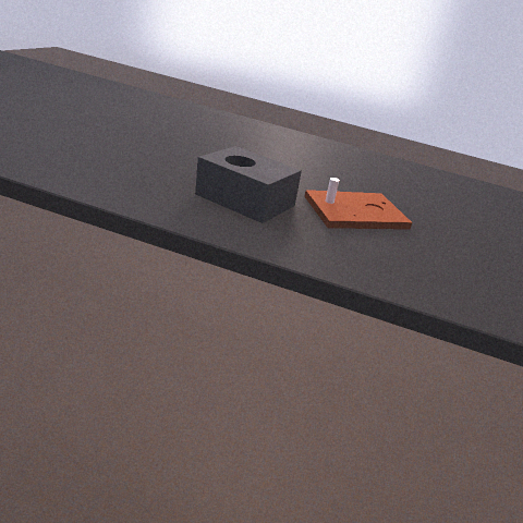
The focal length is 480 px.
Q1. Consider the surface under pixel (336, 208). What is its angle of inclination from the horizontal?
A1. 1°

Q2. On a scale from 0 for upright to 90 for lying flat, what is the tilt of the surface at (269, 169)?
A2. 90°

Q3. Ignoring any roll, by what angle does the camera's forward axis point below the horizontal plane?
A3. 31°

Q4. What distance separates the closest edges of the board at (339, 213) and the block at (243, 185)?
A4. 2.9cm

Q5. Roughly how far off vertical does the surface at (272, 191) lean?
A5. 1°

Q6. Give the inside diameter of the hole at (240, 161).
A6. 4.6cm

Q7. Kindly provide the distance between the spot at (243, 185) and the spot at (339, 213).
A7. 15.5cm

